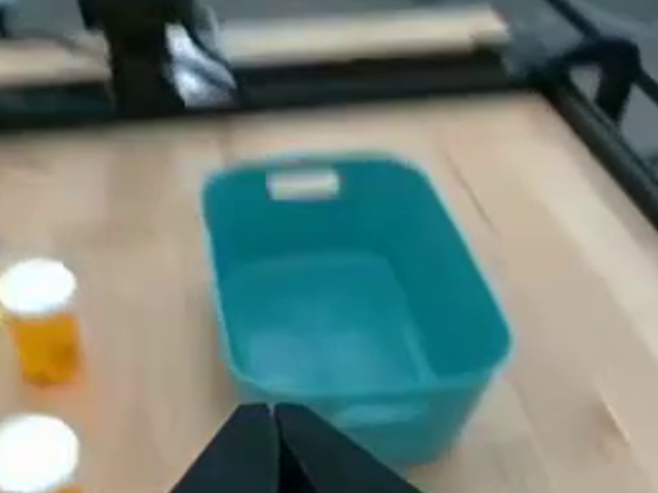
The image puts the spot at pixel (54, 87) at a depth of 71.9 cm.
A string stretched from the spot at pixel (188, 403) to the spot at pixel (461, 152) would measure 34.5 cm.
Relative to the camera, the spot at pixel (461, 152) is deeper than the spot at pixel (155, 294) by 16.3 cm.
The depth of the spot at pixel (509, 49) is 81.4 cm.
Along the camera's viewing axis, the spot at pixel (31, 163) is 66.2 cm out.
